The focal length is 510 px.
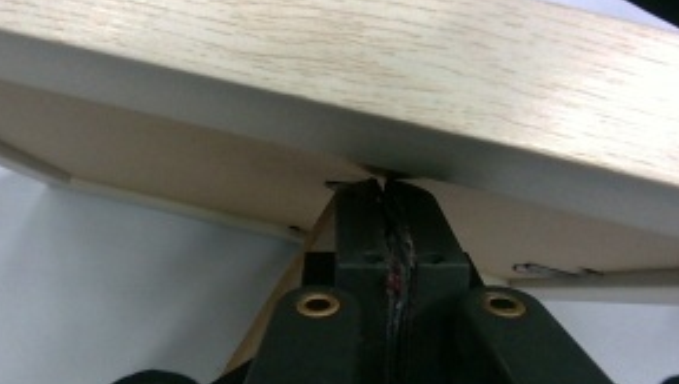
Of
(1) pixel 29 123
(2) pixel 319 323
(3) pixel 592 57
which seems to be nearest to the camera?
(2) pixel 319 323

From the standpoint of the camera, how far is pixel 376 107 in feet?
0.239

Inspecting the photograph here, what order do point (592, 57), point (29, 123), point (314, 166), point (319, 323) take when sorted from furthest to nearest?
point (29, 123), point (314, 166), point (592, 57), point (319, 323)

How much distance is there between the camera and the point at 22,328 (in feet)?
0.697

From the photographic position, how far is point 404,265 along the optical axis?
0.269ft

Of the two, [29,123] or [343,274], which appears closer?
[343,274]

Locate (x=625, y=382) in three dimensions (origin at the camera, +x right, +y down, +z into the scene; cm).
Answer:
(13.2, 8.8, 23.3)

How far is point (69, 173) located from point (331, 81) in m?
0.209

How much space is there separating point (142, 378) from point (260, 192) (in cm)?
13.3

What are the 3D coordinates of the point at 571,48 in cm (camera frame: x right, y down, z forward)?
(4.0, -2.5, 9.0)

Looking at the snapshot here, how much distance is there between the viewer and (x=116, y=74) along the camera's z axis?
0.078 m

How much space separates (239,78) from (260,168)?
8.9 centimetres

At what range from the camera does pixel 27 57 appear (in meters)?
0.080

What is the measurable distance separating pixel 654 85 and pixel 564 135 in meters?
0.020

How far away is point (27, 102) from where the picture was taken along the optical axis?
136mm

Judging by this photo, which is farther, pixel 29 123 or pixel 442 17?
pixel 29 123

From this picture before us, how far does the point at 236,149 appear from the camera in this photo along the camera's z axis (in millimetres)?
142

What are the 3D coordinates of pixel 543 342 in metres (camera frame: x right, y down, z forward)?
(0.026, 0.019, 0.064)

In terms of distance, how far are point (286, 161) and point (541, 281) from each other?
14.1 centimetres

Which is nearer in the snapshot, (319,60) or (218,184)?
(319,60)

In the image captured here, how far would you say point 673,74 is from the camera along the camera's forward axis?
0.092 meters

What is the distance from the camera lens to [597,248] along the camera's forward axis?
15.7 cm

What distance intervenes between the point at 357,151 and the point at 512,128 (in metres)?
0.027
